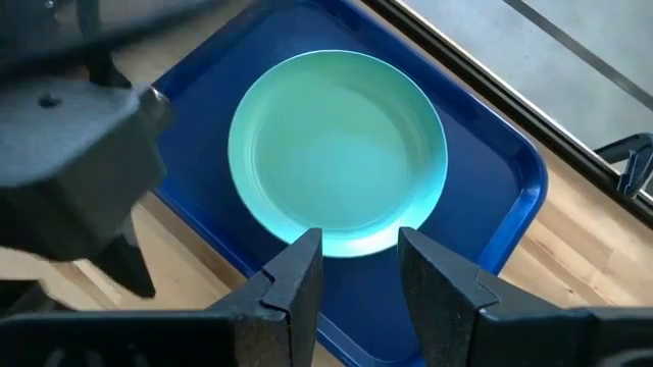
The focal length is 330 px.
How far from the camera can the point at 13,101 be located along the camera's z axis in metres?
0.10

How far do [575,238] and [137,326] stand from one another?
0.52 meters

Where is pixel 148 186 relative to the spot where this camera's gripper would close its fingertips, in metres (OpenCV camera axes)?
(-0.076, -0.018, 0.010)

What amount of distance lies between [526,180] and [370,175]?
0.688 feet

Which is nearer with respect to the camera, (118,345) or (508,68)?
(118,345)

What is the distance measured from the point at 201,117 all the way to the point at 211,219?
0.425 feet

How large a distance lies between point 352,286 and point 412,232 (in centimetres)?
29.7

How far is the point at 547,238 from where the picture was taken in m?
0.42

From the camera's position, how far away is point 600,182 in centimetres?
44.4

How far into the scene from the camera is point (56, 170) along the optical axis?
3.29 inches

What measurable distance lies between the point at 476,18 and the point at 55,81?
6.206 feet

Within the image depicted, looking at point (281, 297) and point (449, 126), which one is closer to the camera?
point (281, 297)

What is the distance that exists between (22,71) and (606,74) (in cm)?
216.2

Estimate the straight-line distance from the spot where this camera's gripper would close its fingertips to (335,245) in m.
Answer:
0.25

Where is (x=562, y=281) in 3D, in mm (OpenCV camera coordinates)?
(291, 122, 410)

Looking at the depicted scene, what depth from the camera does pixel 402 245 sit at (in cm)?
9.9

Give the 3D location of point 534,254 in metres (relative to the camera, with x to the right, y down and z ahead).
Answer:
(0.258, 0.088, 0.416)

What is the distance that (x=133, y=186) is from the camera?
0.11m

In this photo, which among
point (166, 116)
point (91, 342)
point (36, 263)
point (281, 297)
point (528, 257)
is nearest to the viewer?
point (91, 342)

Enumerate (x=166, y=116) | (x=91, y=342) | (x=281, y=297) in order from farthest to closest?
(x=166, y=116), (x=281, y=297), (x=91, y=342)

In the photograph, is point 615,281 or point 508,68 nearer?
point 615,281

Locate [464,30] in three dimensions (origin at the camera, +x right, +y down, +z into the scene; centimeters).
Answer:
(65.1, -75.1, 159.3)

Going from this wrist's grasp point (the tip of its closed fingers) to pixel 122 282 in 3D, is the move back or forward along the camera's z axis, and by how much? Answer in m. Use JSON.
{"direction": "forward", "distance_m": 0.076}

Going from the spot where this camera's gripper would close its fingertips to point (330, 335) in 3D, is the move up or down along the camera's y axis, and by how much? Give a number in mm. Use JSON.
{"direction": "down", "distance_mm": 142}

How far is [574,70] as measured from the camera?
5.250 feet

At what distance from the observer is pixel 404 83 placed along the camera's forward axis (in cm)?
41.3

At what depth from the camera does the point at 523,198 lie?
1.390 ft
